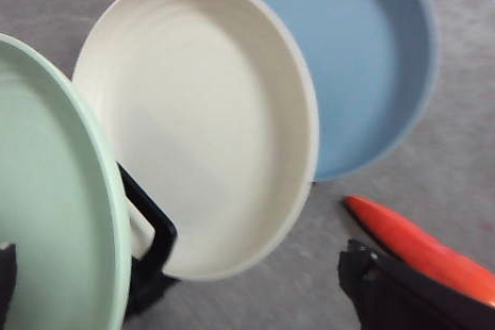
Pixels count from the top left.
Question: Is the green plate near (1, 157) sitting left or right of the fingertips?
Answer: left

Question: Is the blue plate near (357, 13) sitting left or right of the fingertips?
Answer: right

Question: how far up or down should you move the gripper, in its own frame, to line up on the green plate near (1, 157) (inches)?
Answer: 0.8 inches down

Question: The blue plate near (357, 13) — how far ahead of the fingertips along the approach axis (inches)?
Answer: 11.8 inches

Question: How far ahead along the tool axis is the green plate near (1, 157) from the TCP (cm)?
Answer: 13.7 centimetres

